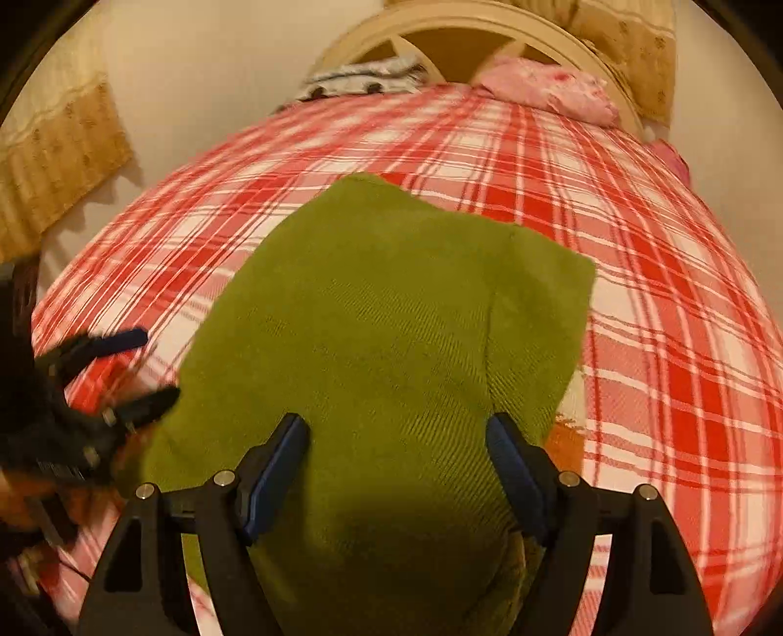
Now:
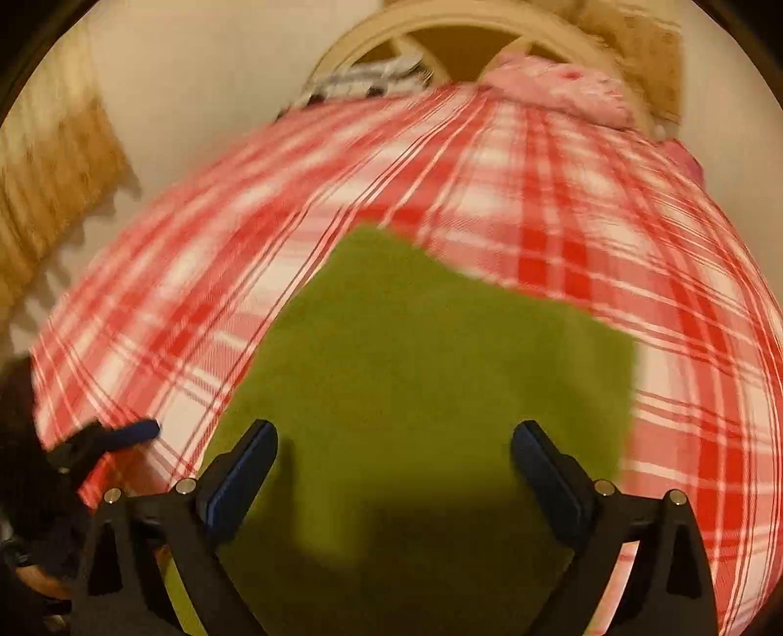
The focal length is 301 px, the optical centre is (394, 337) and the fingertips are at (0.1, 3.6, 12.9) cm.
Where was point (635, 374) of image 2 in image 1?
[590, 296]
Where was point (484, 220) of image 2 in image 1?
[459, 184]
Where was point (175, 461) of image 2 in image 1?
[165, 370]
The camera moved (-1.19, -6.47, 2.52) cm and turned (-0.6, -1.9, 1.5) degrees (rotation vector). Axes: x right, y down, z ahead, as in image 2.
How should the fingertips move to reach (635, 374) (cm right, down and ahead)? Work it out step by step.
Same point in image 1: (590, 296)
Lens distortion: too large to triangulate
Depth by eye ≈ 16.3 cm
Right of the camera ≈ 17.2 cm
Down from the camera ≈ 2.7 cm
From the fingertips = (right, down, depth) - fingertips = (17.2, 2.7, 16.3) - (0.1, 3.6, 12.9) = (17.1, -0.9, 3.4) cm
Between the fingers? no
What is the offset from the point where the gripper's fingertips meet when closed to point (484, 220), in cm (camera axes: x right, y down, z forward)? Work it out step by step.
Same point in image 1: (459, 184)
Lens distortion: too large to triangulate
Depth by eye ≈ 28.0 cm
Right of the camera ≈ 9.1 cm
Down from the camera ≈ -11.9 cm
From the fingertips = (right, down, depth) - fingertips = (9.1, -11.9, 28.0) - (0.1, 3.6, 12.9) = (9.0, -15.5, 15.1) cm
Between the fingers? no
